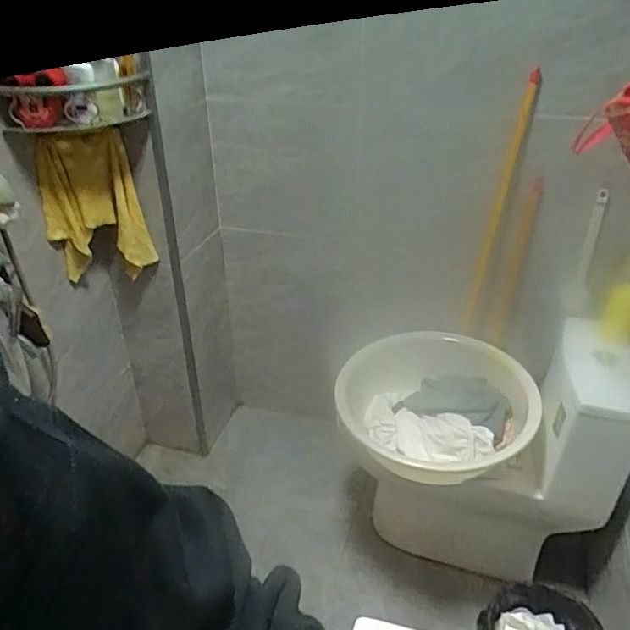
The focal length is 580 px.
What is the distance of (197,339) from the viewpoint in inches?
67.76

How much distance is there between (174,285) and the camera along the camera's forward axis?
1623mm

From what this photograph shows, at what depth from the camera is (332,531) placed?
1.683m

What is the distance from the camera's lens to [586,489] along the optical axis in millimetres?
1270

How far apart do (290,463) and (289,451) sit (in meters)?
0.039

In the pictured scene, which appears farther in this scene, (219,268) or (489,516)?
(219,268)

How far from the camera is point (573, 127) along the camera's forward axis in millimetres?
1401

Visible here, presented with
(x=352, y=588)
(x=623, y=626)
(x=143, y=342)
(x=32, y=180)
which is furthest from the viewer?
(x=143, y=342)

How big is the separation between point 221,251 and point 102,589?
5.190ft

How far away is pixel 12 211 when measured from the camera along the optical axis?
45.93 inches

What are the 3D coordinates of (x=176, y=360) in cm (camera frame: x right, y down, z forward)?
(-41.6, 13.6, 173.2)

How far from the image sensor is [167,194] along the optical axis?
150.6 cm

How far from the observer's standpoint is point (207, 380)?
1.803 m

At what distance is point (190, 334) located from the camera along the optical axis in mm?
1709

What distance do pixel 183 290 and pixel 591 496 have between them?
115.6 cm

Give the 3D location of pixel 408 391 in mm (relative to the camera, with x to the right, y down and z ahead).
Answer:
(233, 191, 1436)

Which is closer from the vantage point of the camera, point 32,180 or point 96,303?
point 32,180

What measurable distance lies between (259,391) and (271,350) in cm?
15.8

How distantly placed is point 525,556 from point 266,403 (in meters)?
0.944

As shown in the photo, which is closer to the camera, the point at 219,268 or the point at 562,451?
the point at 562,451

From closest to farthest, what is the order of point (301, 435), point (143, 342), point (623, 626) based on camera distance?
point (623, 626), point (143, 342), point (301, 435)

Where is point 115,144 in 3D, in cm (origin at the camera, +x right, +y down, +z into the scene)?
(-48.4, -41.4, 139.9)

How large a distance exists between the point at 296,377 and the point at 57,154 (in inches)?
39.86
